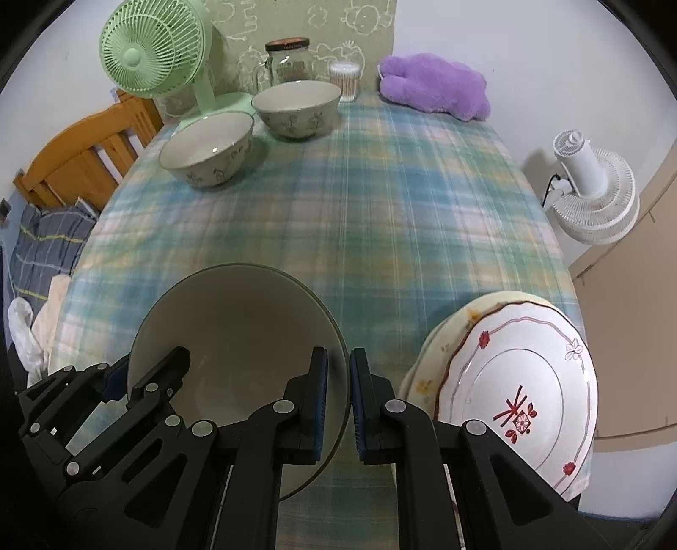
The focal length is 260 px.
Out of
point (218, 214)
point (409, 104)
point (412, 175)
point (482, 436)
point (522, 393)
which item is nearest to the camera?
point (482, 436)

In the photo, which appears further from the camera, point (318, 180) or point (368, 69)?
point (368, 69)

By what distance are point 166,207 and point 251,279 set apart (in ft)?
0.839

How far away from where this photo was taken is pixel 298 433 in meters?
0.070

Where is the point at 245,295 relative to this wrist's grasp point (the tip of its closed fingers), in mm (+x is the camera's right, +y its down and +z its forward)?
(-53, -33, 15)

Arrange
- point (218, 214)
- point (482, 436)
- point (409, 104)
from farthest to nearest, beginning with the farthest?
point (409, 104), point (218, 214), point (482, 436)

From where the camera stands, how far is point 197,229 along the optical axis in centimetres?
26.5

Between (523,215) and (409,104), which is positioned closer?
(523,215)

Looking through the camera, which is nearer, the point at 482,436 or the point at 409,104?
the point at 482,436

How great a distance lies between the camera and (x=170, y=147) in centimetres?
25.0

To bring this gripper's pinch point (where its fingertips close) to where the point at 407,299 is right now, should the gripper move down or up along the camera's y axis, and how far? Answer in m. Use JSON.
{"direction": "up", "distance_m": 0.028}

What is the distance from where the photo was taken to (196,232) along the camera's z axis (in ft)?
0.864

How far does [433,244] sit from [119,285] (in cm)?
36.5

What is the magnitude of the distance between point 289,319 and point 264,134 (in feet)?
1.133

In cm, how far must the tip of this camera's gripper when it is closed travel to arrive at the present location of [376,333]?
9.2

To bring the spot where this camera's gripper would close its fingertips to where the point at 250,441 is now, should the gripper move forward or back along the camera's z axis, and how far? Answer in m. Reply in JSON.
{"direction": "back", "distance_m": 0.069}

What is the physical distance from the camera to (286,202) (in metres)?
0.278

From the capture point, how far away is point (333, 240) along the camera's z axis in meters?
0.255

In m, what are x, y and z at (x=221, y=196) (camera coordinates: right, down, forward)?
(-0.143, -0.116, 0.287)

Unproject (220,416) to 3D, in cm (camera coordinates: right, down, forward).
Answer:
(-7.5, 8.1, 14.2)

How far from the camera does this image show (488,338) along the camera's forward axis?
0.532 ft

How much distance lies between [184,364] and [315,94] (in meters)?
0.391

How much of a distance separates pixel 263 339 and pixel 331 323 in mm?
57

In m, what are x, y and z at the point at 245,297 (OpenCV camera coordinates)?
(-0.053, 0.004, 0.144)

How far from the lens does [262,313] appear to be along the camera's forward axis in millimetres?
147

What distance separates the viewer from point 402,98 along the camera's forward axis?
1.223 ft

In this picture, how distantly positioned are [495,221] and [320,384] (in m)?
0.295
